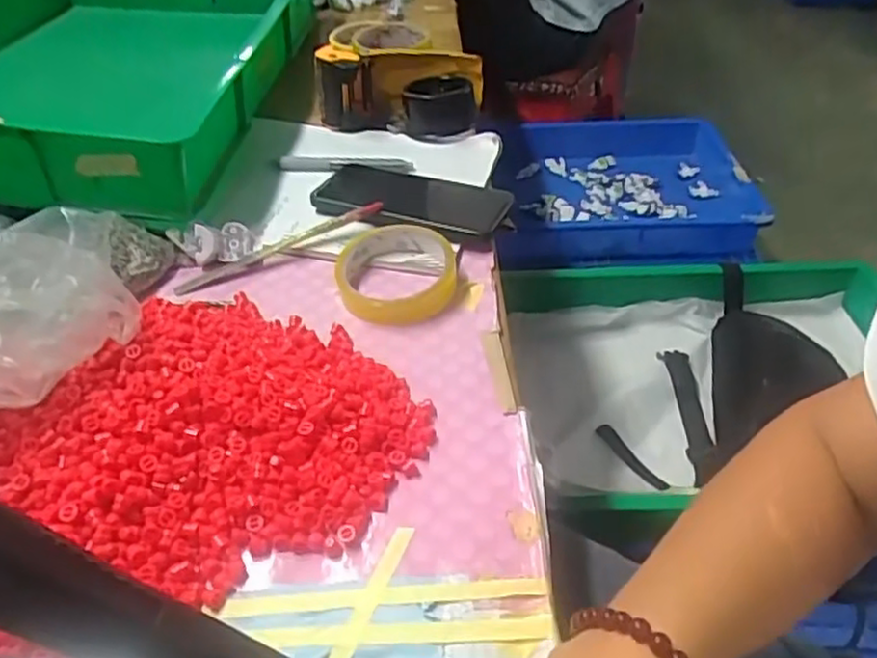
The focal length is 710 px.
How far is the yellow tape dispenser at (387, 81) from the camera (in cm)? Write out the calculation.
Endpoints: (316, 86), (482, 98)
Actual span ~ 17.6 cm
Span in the image = sqrt((482 - 316)**2 + (98 - 86)**2) = 166 px
Depth = focal length * actual span / span in the image = 710 * 17.6 / 166 = 75.3 cm
